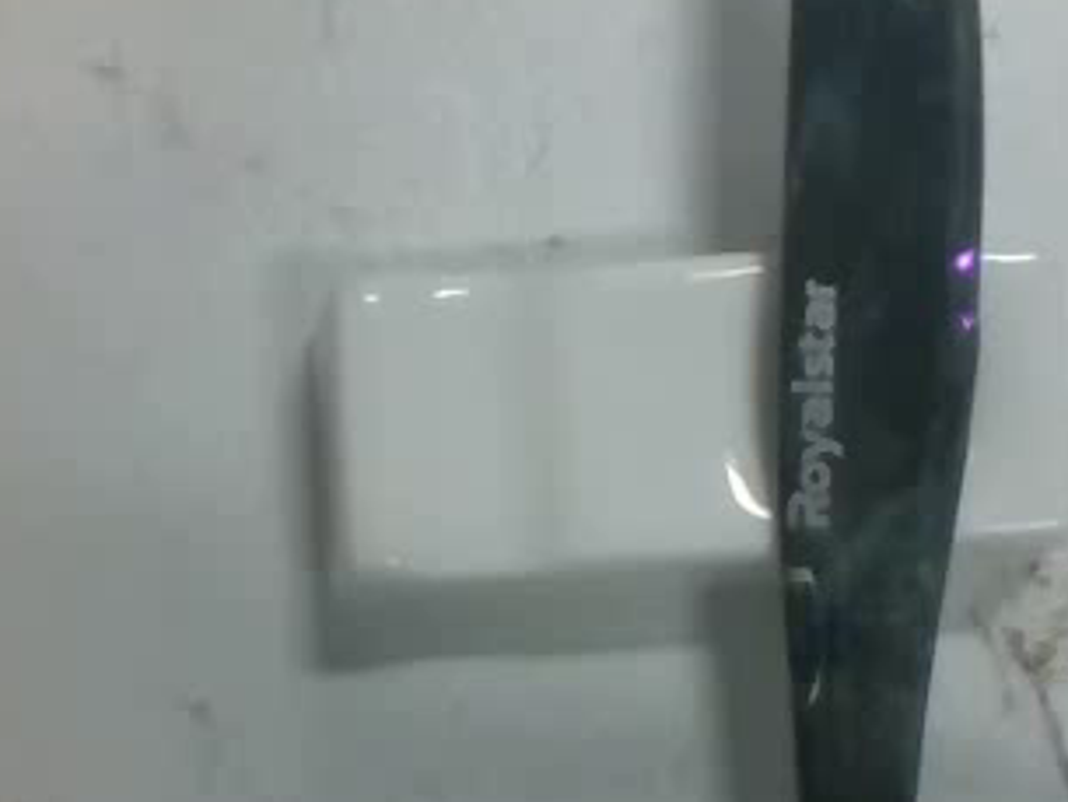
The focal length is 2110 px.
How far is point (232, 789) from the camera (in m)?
0.214
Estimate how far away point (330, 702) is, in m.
0.215
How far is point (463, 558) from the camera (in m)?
0.203
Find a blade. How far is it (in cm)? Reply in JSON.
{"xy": [884, 57], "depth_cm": 20.0}
